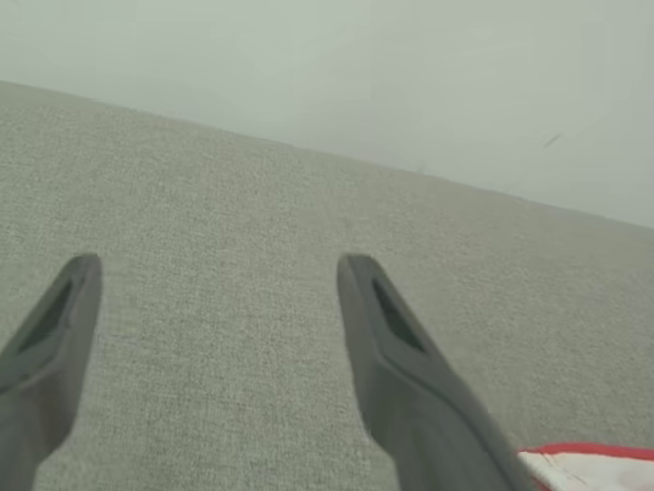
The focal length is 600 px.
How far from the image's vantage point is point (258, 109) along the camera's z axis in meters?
0.59

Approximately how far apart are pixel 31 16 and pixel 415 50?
1.199ft

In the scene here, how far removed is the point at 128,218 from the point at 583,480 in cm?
22.5

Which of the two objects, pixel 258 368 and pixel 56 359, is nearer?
pixel 56 359

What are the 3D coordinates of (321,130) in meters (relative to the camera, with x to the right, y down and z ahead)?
(-0.007, -0.119, 0.616)

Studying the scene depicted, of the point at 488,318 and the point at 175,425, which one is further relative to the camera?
the point at 488,318

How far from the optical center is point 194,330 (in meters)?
0.26

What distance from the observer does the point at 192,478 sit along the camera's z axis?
0.21 m

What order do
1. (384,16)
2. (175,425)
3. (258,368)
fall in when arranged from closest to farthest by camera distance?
1. (175,425)
2. (258,368)
3. (384,16)

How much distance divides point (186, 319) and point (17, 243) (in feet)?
0.29

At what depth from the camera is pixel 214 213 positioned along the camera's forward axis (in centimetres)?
32.8

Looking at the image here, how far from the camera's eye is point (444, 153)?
0.65m

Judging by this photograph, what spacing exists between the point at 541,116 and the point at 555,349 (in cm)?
37.2

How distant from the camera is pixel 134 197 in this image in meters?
0.32

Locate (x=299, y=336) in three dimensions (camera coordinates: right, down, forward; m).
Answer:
(-0.013, 0.041, 0.275)

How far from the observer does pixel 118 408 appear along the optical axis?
0.715 ft

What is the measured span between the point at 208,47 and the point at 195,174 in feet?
0.79

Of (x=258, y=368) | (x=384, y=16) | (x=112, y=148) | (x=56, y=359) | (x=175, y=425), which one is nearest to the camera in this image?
(x=56, y=359)

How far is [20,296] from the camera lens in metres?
0.24

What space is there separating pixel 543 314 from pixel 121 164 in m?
0.25

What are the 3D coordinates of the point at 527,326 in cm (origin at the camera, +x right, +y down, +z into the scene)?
(10.2, 4.2, 33.8)

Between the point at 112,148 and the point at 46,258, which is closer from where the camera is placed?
the point at 46,258

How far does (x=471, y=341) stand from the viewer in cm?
31.1
